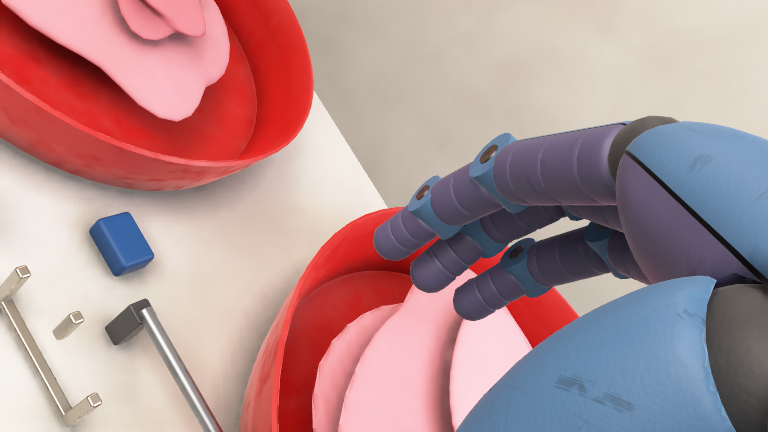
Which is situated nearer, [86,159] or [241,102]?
[86,159]

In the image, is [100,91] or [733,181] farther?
[100,91]

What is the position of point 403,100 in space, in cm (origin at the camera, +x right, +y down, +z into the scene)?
(6.7, -39.5, 235.8)

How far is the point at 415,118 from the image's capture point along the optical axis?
2350 mm

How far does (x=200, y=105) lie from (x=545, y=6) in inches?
53.33

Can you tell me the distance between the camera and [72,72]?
866mm

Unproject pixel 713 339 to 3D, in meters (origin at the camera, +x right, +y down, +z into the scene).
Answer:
(0.038, 0.014, 0.081)

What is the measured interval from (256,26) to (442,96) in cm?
122.3

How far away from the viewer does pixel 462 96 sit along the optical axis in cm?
224.0

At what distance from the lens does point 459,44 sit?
2.204 meters

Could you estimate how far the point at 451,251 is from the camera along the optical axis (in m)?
0.222

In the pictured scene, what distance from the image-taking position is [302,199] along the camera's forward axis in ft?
3.484

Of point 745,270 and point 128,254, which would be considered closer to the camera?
point 745,270

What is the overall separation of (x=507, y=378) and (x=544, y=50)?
2.088 meters

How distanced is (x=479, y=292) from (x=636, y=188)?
116 mm

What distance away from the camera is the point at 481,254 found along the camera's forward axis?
223mm

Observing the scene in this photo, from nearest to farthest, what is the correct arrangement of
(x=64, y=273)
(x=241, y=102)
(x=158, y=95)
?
(x=64, y=273) < (x=158, y=95) < (x=241, y=102)

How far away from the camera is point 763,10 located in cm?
175.0

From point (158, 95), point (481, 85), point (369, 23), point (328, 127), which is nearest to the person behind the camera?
point (158, 95)

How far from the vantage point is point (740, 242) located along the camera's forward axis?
0.088 meters

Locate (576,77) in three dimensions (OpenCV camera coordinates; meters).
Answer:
(0.567, -0.408, 2.034)

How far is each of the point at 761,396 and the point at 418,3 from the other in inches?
89.97

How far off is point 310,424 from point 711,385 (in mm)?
812
